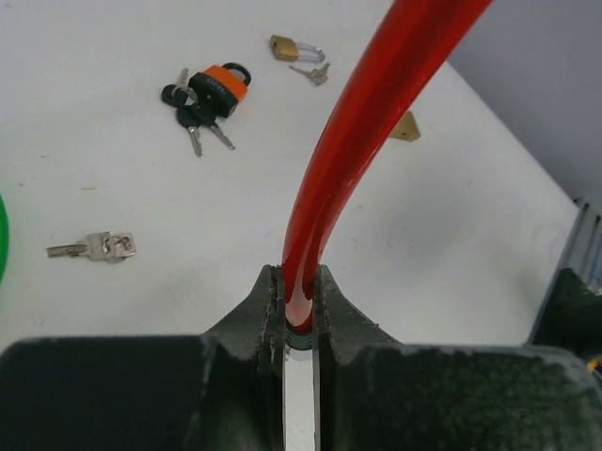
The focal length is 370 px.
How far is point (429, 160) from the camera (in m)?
0.48
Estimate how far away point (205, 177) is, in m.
0.32
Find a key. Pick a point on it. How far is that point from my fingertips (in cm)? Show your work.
Where the fingertips would meet: at (301, 274), depth ~ 14.9 cm
Key: at (114, 248), depth ~ 25.5 cm
Forward = object depth - fingertip depth = 25.5 - 14.9 = 10.6 cm
Right of the fingertips ~ -13.0 cm
Down from the fingertips ~ -0.5 cm
Distance = sqrt(forward**2 + right**2 + down**2) = sqrt(10.6**2 + (-13.0)**2 + (-0.5)**2) = 16.8 cm
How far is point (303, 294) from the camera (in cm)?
12.2
